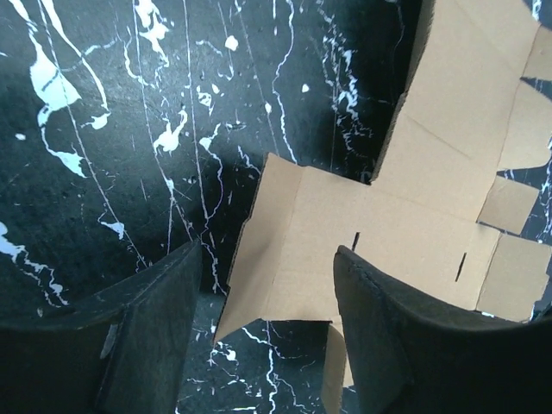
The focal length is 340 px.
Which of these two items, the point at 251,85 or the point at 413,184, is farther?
the point at 413,184

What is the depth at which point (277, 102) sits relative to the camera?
18.3 cm

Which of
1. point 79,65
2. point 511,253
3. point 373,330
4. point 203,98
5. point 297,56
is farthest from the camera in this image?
point 511,253

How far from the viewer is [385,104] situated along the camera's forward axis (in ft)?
0.74

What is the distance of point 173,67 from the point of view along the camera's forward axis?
0.496ft

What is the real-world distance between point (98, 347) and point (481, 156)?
32.4 centimetres

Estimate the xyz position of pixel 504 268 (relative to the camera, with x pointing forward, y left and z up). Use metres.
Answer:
(0.355, -0.249, -0.063)

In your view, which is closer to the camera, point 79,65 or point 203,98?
point 79,65

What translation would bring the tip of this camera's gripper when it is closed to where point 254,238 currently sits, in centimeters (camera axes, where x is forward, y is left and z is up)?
(0.0, 0.5, 0.6)

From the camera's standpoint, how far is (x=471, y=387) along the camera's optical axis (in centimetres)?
5.1

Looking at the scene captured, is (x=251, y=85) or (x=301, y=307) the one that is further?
(x=301, y=307)

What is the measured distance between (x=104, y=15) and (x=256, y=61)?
0.230ft

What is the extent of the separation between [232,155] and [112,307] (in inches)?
4.37

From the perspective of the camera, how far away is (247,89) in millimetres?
172

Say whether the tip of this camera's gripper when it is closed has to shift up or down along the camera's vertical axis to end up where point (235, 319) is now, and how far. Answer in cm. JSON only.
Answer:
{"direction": "down", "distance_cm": 3.3}

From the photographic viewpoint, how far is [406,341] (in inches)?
2.63

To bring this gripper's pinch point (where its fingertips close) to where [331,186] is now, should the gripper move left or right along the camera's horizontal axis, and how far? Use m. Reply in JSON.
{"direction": "right", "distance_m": 0.037}

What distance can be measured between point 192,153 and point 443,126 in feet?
0.61

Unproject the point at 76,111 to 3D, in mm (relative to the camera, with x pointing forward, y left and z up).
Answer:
(135, 78, 39)

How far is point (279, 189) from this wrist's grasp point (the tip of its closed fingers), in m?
0.03

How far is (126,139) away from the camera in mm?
147

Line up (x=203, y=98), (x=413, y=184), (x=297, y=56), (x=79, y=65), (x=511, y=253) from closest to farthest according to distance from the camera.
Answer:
(x=79, y=65) < (x=203, y=98) < (x=297, y=56) < (x=413, y=184) < (x=511, y=253)

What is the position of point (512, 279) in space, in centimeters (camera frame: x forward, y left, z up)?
(35.0, -25.5, -7.3)

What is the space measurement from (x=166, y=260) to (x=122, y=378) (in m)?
0.05

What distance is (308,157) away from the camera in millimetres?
202

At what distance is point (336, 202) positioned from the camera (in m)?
0.20

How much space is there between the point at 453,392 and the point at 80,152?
5.81 inches
